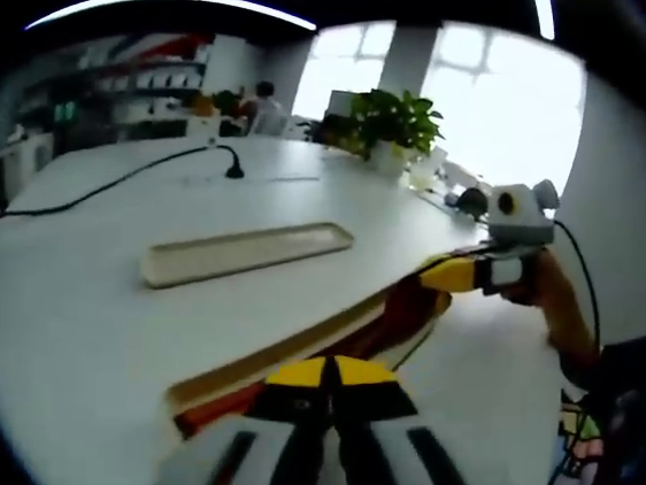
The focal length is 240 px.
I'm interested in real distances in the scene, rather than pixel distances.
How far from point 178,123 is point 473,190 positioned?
2998 mm

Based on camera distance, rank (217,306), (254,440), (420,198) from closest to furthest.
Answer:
1. (254,440)
2. (217,306)
3. (420,198)

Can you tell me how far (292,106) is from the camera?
368.8 centimetres

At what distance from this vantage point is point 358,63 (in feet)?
8.632

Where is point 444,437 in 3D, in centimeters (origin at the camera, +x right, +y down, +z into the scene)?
(3.2, 5.2, 4.2)

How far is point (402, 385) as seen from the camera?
0.444 feet

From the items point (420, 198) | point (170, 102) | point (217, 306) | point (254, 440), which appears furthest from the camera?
point (170, 102)

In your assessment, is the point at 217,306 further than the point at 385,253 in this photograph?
No

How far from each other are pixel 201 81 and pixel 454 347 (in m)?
4.990

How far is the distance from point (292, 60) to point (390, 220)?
4.562 m

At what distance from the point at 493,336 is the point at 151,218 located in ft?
1.358

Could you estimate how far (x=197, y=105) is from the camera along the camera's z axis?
2.043 m

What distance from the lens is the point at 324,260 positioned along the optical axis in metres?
0.253

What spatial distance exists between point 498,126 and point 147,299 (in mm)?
2576

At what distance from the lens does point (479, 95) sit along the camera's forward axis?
1.663 m

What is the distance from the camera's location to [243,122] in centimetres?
241.8

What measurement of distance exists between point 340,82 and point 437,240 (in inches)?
134.22

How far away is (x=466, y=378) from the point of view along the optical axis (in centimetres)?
14.4

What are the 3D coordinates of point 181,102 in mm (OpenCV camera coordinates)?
(-1721, -1691, 2165)

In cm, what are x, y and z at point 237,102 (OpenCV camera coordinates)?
(-106.4, -172.1, 247.0)

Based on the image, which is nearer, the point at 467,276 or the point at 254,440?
the point at 254,440

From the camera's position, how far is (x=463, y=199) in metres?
0.684

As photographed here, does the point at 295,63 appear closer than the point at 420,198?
No
